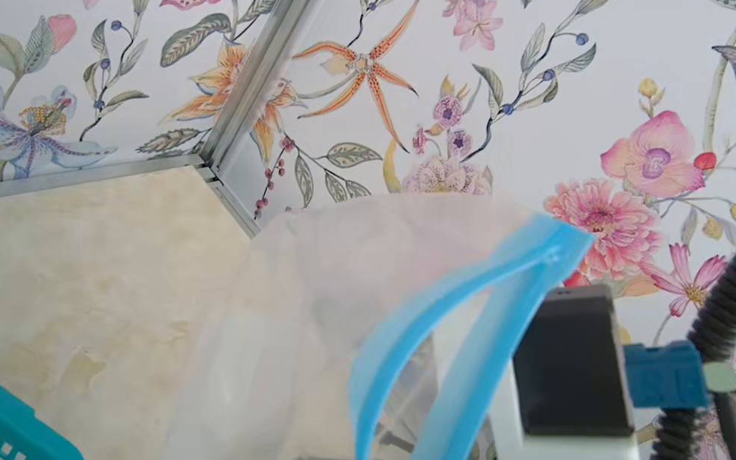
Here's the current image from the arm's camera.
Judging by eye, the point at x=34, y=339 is 471 mm from the camera.
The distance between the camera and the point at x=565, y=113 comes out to 572 mm.
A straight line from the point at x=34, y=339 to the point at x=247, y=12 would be 448 mm long.
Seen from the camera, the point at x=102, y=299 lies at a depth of 538 mm.
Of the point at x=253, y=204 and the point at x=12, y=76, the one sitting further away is the point at x=253, y=204.
